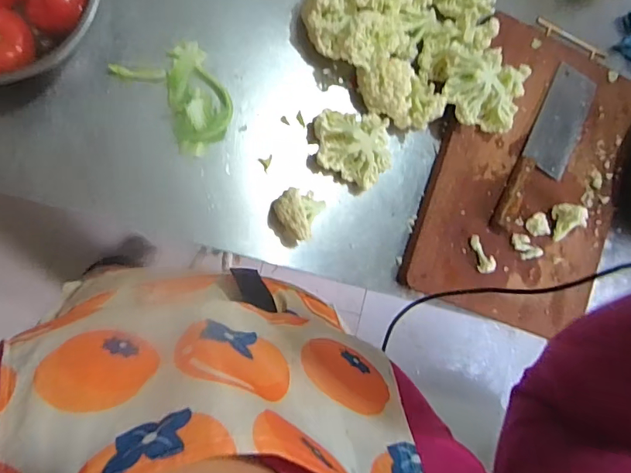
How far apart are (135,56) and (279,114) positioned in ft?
0.715

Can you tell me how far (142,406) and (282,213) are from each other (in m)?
0.416

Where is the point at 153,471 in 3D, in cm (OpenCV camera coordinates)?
(-7.2, 10.4, 20.7)

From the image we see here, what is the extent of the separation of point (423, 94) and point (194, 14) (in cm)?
35.6

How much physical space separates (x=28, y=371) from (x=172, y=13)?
0.539 m

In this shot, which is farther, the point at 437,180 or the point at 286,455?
the point at 437,180

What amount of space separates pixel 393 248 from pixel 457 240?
102 mm

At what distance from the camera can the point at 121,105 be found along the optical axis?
615 millimetres

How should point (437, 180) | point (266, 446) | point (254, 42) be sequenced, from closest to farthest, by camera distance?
point (266, 446) → point (254, 42) → point (437, 180)

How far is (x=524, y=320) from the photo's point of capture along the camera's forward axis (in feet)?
2.470

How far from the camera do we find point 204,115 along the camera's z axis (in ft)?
2.081

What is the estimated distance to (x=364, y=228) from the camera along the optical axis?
72.4 cm

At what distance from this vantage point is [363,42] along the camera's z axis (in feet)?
2.011

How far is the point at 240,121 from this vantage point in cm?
66.5

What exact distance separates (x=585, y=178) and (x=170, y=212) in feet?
2.230

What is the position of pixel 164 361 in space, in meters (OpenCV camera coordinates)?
(-0.090, 0.073, 0.272)

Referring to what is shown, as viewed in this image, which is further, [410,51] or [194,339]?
[410,51]

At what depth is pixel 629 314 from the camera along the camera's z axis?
0.283m

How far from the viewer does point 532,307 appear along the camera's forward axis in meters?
0.757

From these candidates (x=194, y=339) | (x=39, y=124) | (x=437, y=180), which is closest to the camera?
(x=194, y=339)

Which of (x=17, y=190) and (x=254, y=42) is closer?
(x=17, y=190)

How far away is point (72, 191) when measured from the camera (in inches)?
23.99

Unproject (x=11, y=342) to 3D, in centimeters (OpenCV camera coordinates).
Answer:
(-19.6, 6.8, 29.2)
